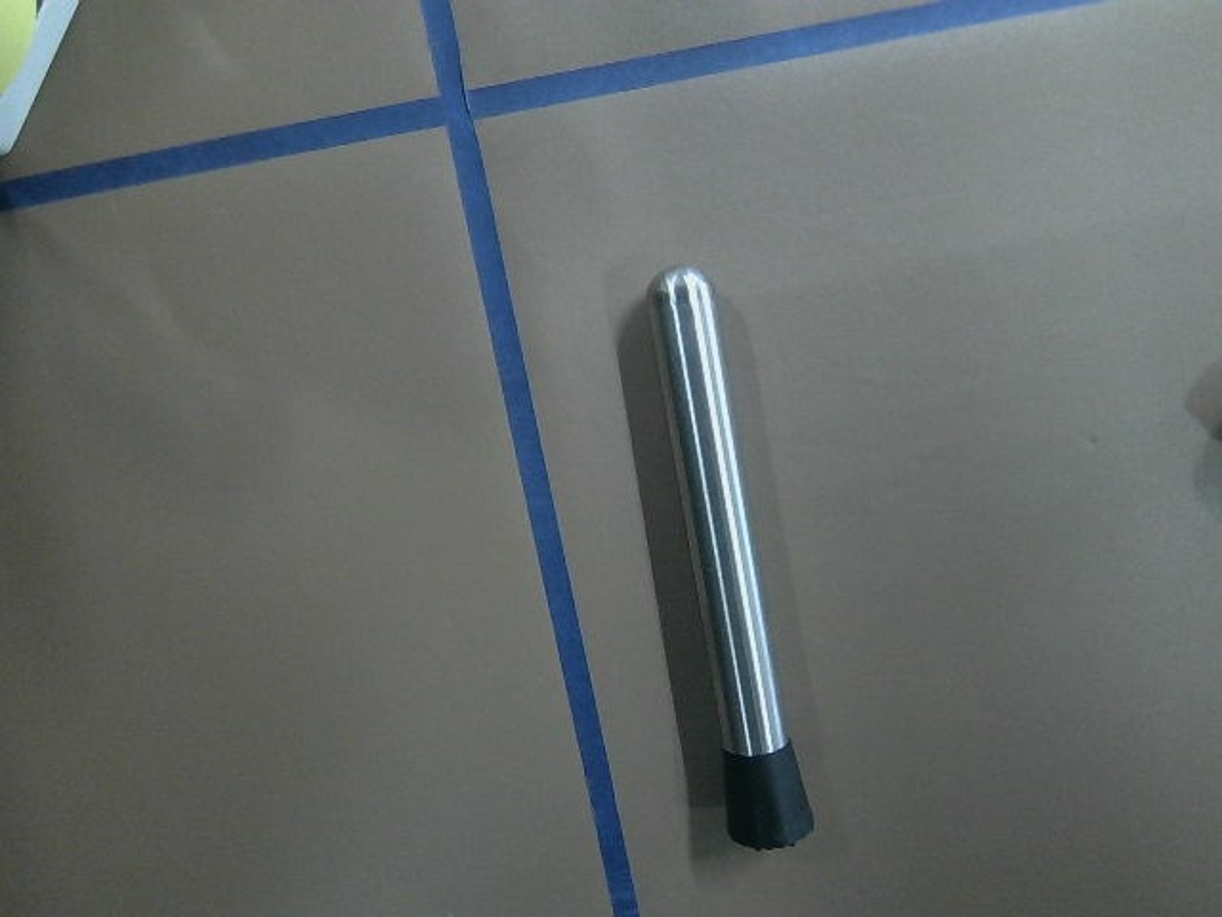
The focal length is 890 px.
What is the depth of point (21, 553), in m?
0.316
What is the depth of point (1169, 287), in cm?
32.4
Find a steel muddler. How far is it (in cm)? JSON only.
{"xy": [728, 575], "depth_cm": 31.2}
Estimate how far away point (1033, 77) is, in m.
0.312
